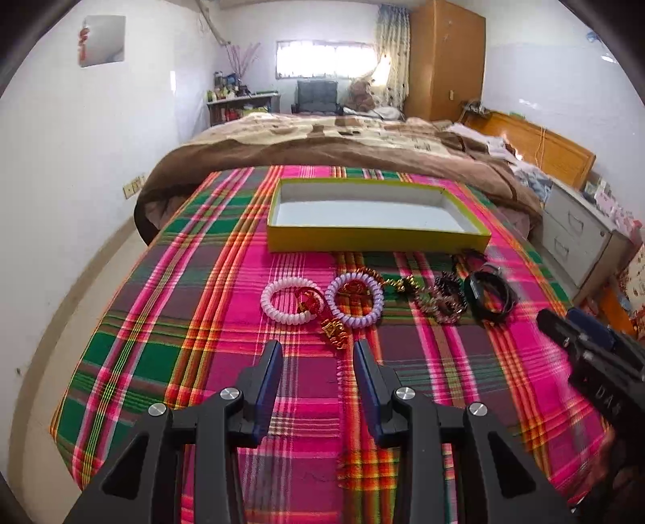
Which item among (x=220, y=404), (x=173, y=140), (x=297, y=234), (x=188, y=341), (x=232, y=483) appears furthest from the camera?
(x=173, y=140)

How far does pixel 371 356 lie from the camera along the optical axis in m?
0.099

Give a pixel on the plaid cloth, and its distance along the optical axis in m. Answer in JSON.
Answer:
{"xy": [210, 306], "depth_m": 0.209}

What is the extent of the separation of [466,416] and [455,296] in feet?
0.566

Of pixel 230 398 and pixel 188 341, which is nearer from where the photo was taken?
pixel 230 398

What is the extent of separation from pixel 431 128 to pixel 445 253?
1502mm

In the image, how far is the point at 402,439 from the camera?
0.063 metres

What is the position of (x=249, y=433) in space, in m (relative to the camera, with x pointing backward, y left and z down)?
(-0.062, 0.021, 0.046)

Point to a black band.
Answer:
(489, 296)

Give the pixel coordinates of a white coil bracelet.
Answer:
(281, 302)

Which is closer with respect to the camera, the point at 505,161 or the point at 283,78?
the point at 505,161

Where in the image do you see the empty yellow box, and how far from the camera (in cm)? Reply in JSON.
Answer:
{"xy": [374, 241], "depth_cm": 26.2}

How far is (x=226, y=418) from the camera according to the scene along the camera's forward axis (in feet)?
0.209

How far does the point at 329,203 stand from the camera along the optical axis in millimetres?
356

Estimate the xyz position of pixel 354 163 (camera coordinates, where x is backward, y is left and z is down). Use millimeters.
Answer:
(-764, -119, -401)

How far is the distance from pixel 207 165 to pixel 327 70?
100.76 inches

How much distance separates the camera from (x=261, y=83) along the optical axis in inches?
84.91

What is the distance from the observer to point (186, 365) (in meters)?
0.163

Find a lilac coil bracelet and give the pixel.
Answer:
[355, 300]

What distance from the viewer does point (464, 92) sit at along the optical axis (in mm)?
1500

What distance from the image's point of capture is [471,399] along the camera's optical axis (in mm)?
147

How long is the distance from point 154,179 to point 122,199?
823 millimetres
